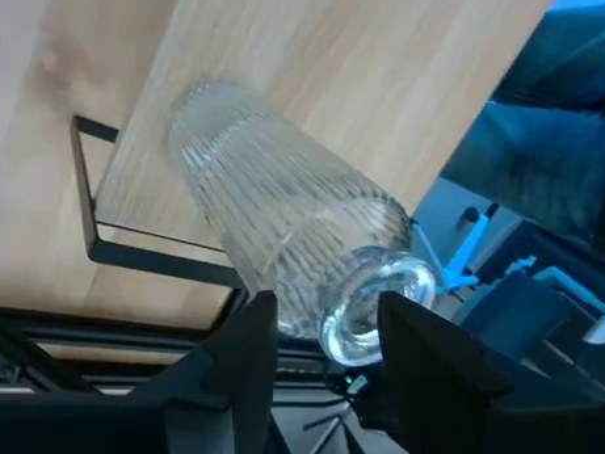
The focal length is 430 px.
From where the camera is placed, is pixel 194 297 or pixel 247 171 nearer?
pixel 247 171

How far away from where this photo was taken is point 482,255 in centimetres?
205.8

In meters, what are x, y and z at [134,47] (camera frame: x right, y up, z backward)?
(-0.120, 0.128, -0.299)

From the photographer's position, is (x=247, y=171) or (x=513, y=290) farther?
(x=513, y=290)

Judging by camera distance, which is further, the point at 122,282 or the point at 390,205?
the point at 122,282

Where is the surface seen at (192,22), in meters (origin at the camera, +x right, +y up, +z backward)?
(-0.046, 0.085, -0.175)

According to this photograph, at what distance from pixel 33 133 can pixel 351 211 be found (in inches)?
10.77

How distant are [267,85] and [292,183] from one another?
0.087 metres

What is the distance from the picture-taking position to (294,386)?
56.5cm

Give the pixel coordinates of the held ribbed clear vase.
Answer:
[284, 243]

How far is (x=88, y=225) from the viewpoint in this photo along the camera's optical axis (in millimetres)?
186

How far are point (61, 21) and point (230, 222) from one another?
22.6 centimetres

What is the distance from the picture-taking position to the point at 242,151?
156mm

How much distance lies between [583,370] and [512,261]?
1.769ft

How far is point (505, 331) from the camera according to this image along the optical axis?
5.005 feet

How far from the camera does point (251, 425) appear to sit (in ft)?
0.226

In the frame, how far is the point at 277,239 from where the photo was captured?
126 mm

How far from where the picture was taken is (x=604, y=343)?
158.5 centimetres
